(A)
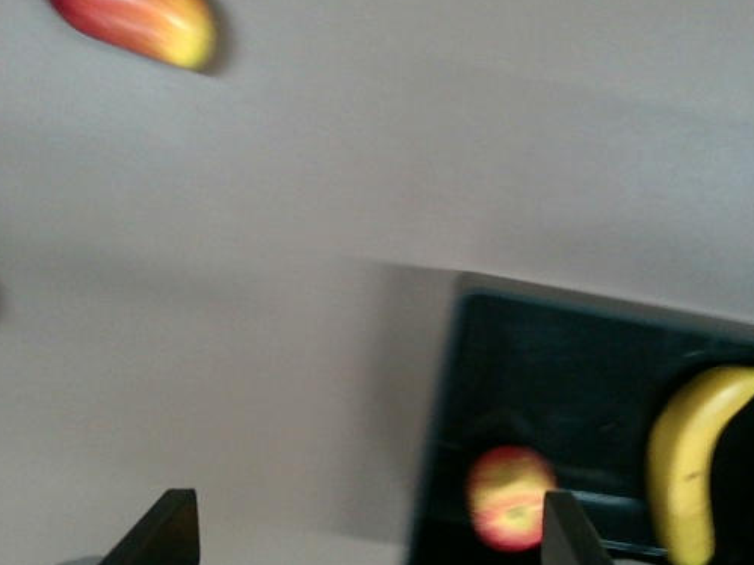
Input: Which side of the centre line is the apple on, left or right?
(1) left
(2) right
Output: (2)
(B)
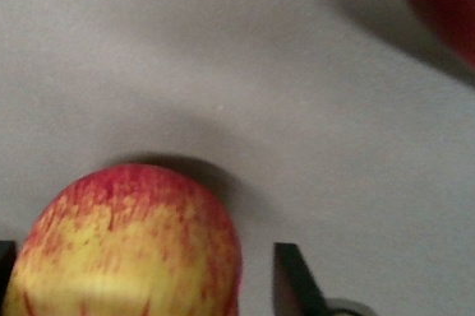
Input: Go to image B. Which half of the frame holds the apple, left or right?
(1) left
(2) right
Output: (1)
